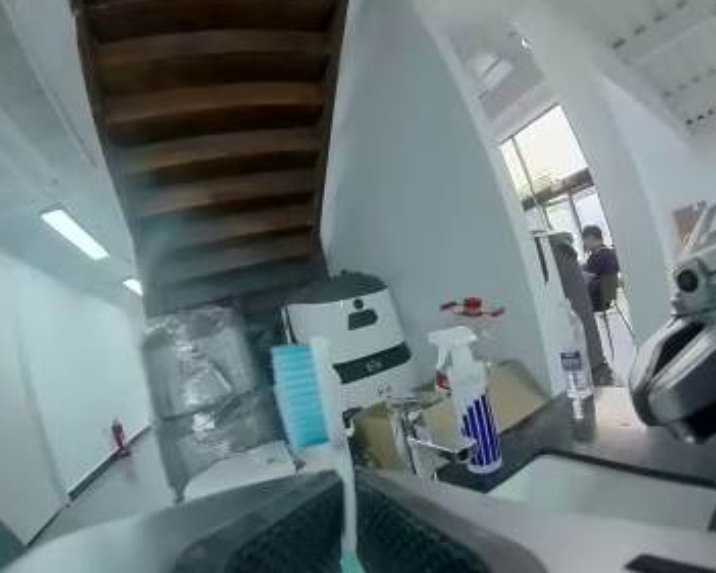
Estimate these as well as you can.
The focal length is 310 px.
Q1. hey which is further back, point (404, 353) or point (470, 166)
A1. point (404, 353)

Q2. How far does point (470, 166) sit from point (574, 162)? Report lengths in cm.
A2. 591

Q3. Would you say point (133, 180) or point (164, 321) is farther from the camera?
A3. point (133, 180)

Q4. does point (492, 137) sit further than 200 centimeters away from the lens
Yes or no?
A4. no

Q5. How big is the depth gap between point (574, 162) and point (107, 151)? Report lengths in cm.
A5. 395

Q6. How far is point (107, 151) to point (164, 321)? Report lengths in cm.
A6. 95

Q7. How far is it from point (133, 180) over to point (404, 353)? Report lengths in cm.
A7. 178

